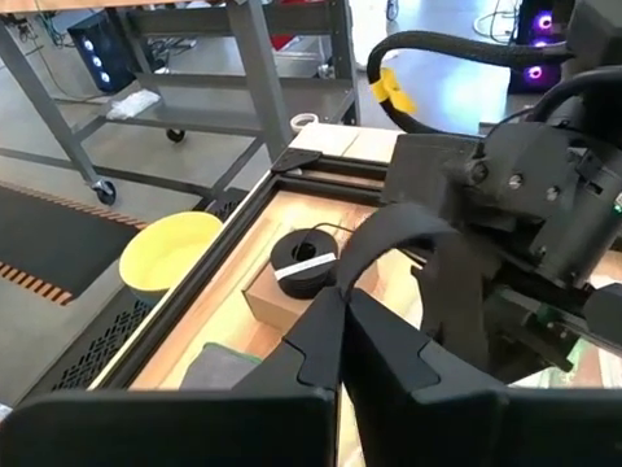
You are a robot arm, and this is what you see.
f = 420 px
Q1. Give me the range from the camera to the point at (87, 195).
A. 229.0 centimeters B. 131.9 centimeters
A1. A.

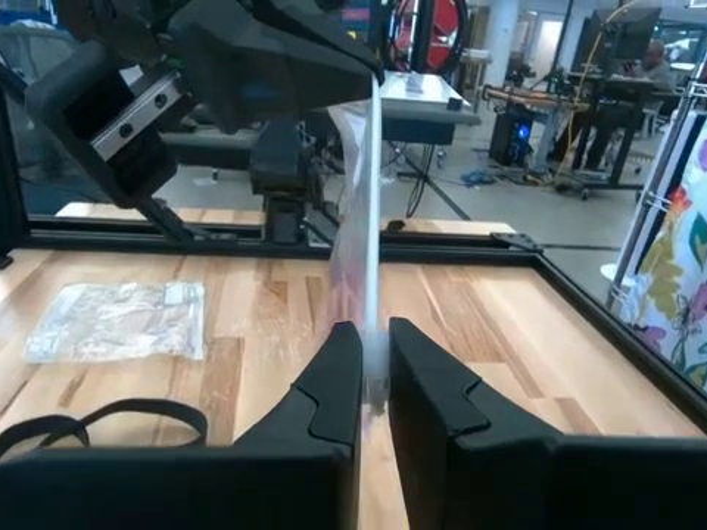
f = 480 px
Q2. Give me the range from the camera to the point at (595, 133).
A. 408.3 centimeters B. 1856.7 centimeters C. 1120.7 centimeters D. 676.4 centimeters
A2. A.

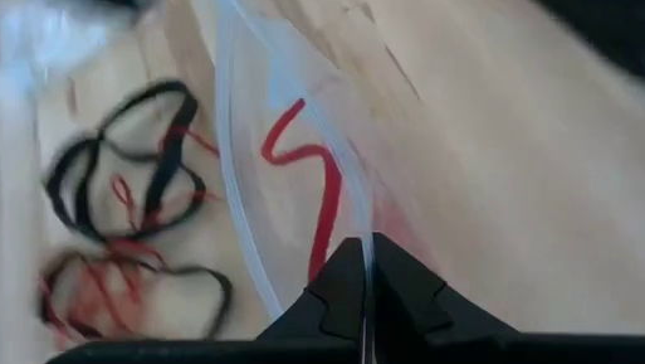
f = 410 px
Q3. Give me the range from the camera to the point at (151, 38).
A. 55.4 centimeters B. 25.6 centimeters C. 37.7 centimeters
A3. C.

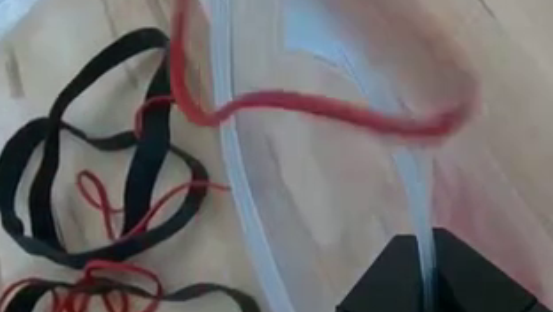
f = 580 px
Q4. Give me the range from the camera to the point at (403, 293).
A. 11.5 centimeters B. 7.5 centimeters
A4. B.

